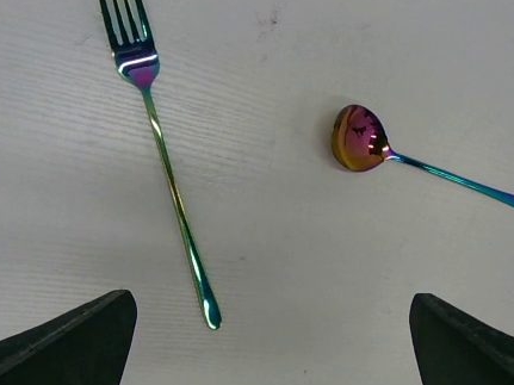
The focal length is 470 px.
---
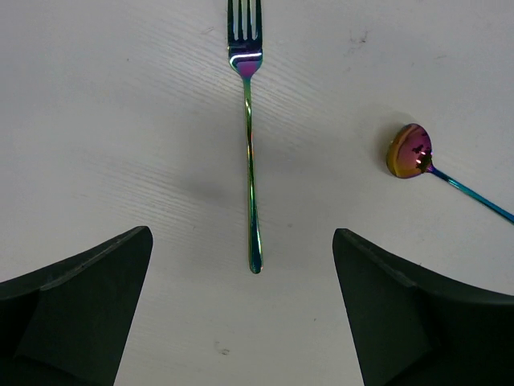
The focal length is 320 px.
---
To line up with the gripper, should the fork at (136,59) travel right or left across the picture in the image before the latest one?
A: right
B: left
A: right
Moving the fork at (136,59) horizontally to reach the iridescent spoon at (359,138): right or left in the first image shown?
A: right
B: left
A: right
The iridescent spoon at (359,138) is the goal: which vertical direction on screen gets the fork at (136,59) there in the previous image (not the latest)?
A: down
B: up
A: down
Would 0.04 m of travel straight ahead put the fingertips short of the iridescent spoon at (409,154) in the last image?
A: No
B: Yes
B: Yes
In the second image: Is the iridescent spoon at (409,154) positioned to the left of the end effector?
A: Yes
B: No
B: No
